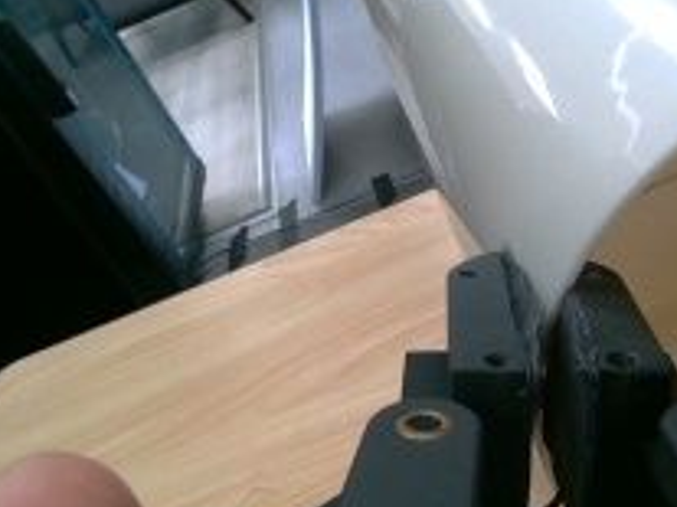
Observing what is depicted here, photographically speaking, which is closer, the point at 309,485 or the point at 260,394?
the point at 309,485

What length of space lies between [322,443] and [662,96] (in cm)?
29.2

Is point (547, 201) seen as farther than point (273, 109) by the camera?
No

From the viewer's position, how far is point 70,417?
0.449 m

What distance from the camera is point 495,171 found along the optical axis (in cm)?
11.4

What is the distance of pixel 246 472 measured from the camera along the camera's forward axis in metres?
0.353

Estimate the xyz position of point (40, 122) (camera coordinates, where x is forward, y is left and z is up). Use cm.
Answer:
(131.0, 49.1, 21.6)

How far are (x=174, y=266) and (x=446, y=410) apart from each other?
1.535 meters

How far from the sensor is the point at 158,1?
2.858 m

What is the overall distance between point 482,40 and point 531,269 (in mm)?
42

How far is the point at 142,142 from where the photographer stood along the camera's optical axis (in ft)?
5.590

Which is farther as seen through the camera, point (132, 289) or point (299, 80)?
point (299, 80)

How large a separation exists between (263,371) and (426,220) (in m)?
0.137

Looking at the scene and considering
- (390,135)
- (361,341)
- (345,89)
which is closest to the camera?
(361,341)

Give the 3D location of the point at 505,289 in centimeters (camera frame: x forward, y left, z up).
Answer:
(9.7, -2.3, -0.5)

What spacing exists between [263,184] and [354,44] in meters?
0.727

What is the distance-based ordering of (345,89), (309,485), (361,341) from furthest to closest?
(345,89), (361,341), (309,485)

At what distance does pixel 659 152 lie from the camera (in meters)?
0.077

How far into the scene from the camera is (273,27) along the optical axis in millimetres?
2867

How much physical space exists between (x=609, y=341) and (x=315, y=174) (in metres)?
1.757

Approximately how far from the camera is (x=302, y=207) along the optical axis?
1.789m

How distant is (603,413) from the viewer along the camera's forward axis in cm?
7.6

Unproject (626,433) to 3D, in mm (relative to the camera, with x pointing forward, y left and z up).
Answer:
(76, -33, -21)
